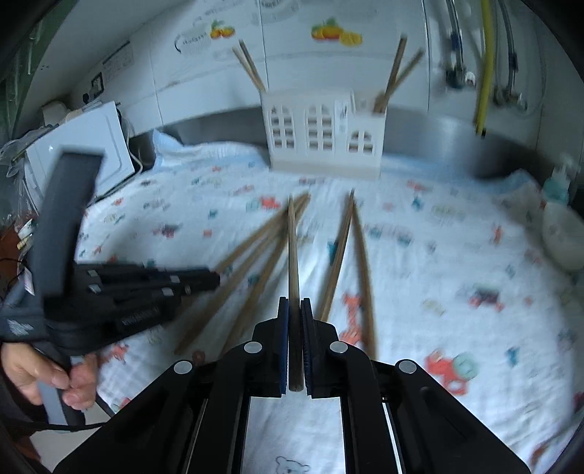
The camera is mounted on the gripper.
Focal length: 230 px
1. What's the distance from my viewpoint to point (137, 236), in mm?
273 millimetres
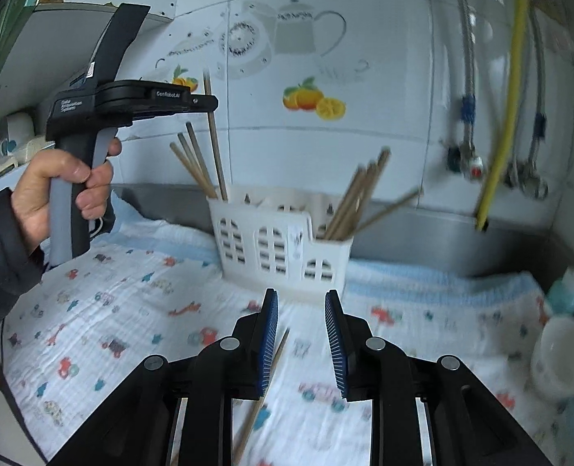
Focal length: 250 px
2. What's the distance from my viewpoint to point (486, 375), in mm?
200 millimetres
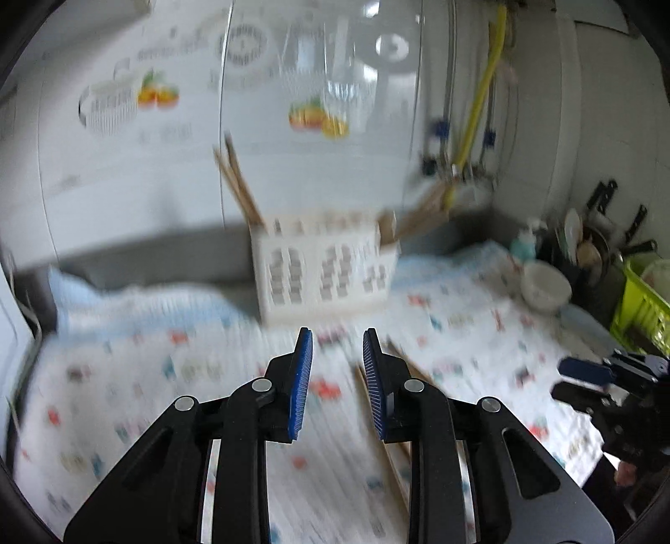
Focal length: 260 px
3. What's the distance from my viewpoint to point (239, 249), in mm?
374 millimetres
